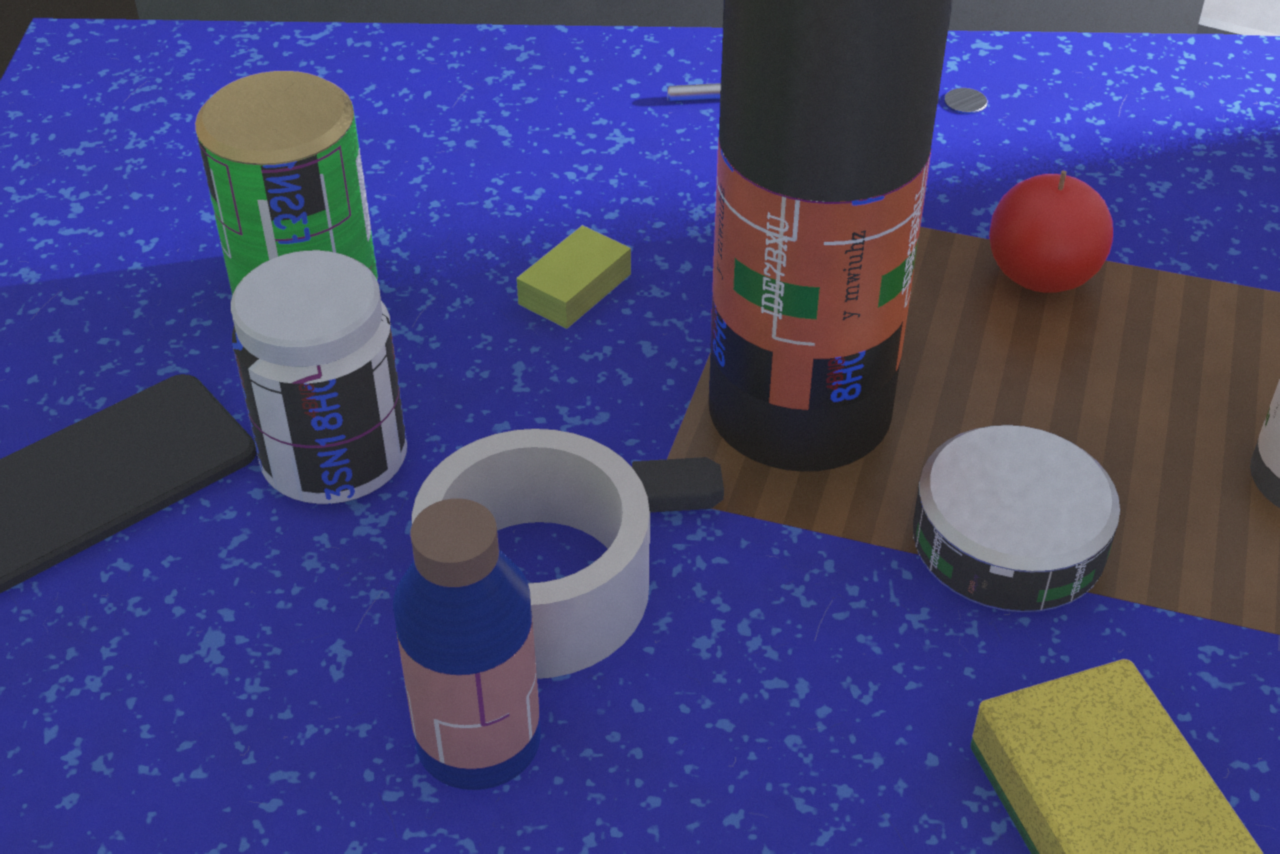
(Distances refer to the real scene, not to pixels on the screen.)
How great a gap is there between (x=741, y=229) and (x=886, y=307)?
74 millimetres

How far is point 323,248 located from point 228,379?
0.262 ft

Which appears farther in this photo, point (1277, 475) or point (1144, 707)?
point (1277, 475)

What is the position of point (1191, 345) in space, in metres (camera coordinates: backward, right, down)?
(-0.842, 0.274, -0.041)

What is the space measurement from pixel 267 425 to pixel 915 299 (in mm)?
337

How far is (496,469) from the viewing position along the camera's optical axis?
73.0 centimetres

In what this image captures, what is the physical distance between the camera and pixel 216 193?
2.629 ft

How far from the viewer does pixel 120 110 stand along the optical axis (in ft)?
3.244

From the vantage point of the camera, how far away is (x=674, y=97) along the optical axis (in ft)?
3.243

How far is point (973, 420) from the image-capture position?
805mm

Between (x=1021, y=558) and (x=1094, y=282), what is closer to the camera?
(x=1021, y=558)

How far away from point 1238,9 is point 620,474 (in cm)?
139.3

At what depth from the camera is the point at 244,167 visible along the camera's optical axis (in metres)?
0.776

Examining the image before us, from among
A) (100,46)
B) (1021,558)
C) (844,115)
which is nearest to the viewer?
(844,115)

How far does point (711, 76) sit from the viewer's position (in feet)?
3.324

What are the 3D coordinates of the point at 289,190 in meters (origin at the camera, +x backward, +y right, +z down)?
(-0.786, -0.163, -0.110)

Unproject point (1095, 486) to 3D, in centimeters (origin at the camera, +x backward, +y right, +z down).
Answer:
(-72.6, 19.5, 2.6)

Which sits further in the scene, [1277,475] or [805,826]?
[1277,475]

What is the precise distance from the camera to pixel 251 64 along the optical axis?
102.3 centimetres

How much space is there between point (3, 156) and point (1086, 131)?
61.6cm

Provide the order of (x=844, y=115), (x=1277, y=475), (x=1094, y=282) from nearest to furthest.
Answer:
(x=844, y=115) < (x=1277, y=475) < (x=1094, y=282)

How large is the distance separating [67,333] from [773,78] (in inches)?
16.00

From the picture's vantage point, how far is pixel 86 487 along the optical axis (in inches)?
30.08
